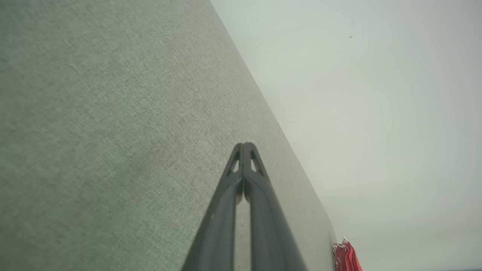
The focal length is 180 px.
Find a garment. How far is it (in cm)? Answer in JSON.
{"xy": [347, 255], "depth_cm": 51.5}
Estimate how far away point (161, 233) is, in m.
0.147
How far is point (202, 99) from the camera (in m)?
0.244
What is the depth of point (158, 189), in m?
0.154
